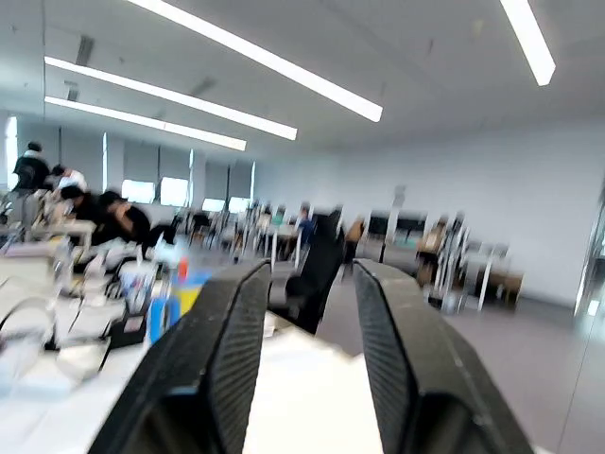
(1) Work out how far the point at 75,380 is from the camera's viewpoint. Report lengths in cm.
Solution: 54.1 cm or so.
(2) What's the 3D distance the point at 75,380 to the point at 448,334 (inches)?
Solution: ~28.1 in
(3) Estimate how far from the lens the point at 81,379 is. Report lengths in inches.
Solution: 21.8 in.
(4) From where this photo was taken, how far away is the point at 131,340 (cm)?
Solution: 70.3 cm, roughly.
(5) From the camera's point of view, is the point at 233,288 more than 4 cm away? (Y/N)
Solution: Y.
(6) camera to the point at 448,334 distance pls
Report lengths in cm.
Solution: Its depth is about 6.0 cm.
